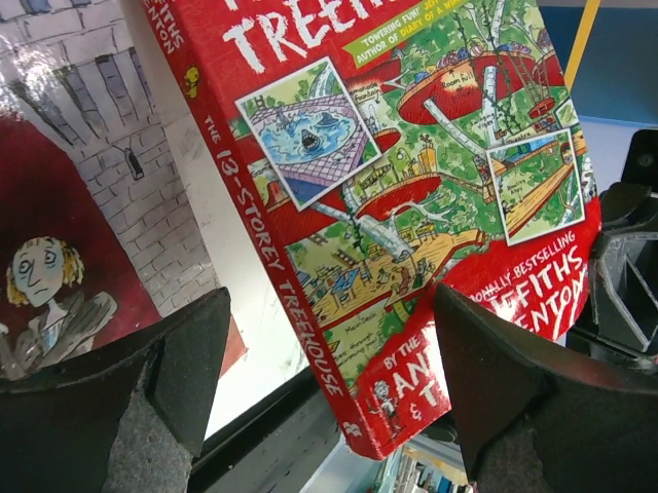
Question: Straight-line distance, gripper fingertips to the book near (396,143) in centimeters? Digits only.
Answer: 6.0

